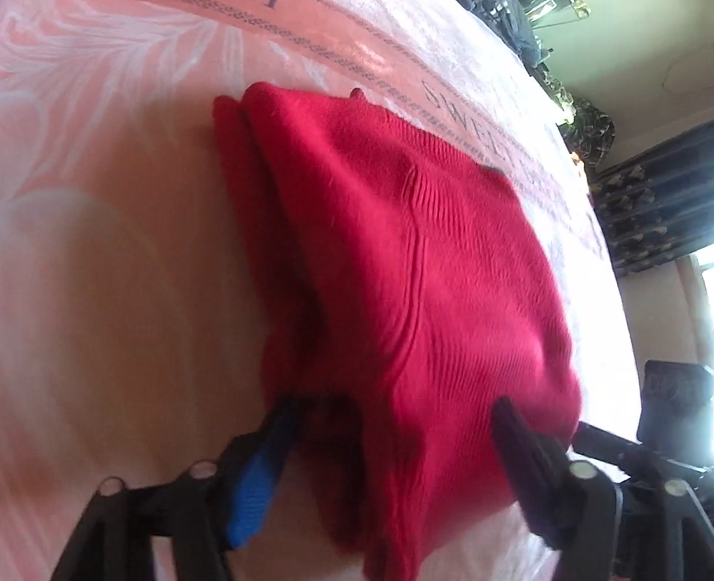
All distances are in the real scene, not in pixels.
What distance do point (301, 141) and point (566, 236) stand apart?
485mm

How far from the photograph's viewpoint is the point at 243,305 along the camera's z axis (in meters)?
0.126

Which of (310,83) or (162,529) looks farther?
(310,83)

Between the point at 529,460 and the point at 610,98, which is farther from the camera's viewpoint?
the point at 610,98

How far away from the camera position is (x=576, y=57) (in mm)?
1404

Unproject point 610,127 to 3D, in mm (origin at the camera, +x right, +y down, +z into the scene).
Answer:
(1601, -1117, 1625)

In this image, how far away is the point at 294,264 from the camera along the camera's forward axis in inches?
5.27

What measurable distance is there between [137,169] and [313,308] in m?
0.093

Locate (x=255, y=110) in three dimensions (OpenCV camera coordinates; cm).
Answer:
(-4.6, -7.9, 13.3)

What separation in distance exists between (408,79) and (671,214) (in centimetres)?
258.7

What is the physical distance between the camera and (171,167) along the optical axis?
122 mm

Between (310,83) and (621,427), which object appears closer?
(310,83)

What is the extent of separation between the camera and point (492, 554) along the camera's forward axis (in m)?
0.161

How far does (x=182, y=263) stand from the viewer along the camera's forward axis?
0.116 meters

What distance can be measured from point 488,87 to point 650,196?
7.749 feet

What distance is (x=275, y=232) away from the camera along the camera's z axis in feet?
0.443

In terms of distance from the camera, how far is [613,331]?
21.40 inches
